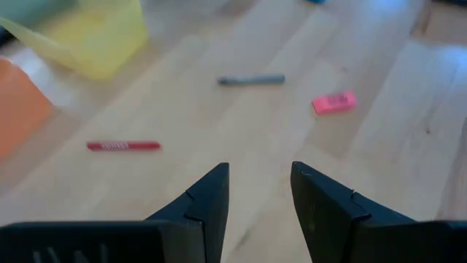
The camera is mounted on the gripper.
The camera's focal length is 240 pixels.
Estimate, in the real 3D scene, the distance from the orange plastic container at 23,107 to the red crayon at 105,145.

Approx. 11.1 cm.

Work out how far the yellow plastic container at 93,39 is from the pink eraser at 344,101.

Approx. 32.0 cm.

